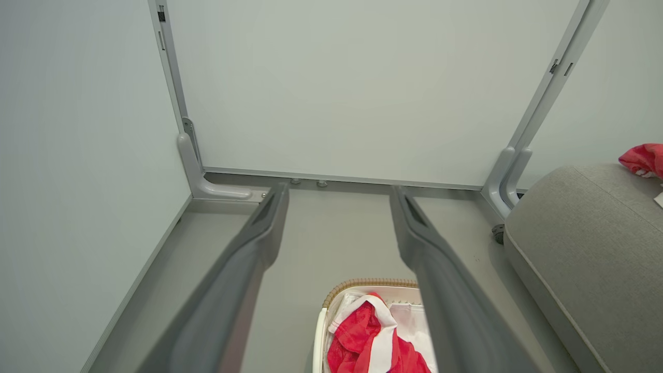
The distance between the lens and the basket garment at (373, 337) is 16 inches.
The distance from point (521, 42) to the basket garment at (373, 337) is 30 inches.
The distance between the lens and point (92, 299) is 14 inches.
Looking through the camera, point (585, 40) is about 24 inches away.
